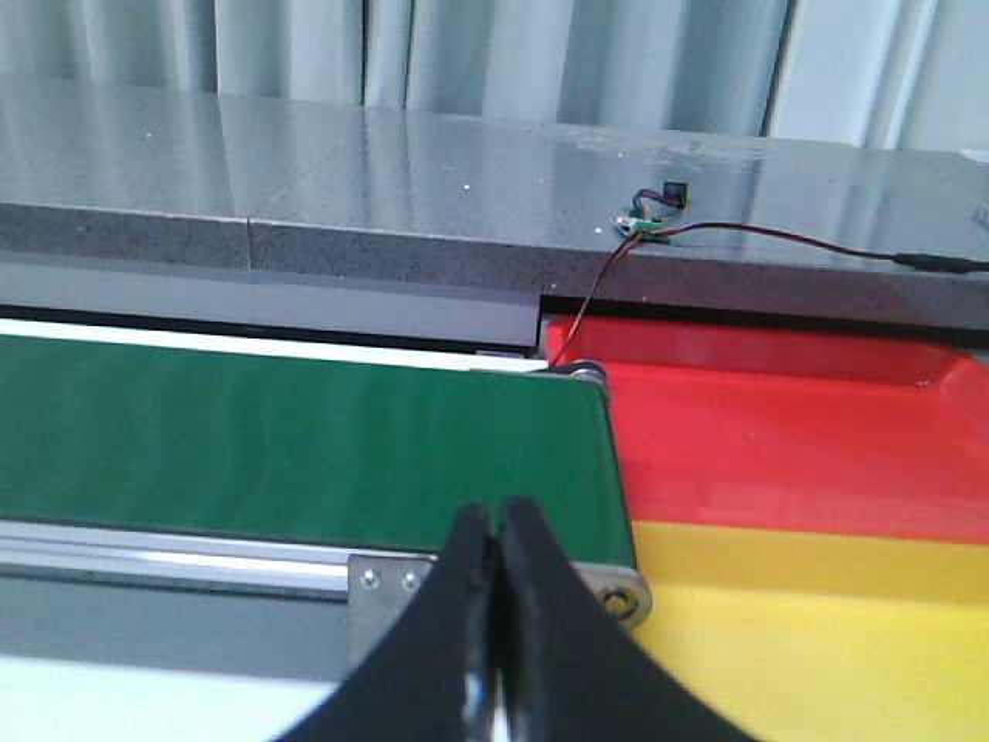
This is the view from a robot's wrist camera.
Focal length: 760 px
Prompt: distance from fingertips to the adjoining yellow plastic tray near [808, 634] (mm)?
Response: 292 millimetres

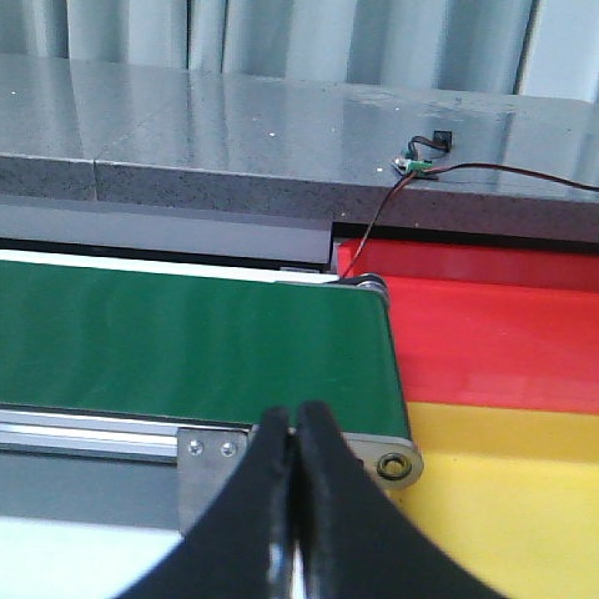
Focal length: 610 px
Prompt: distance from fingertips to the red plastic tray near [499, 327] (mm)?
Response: 447 millimetres

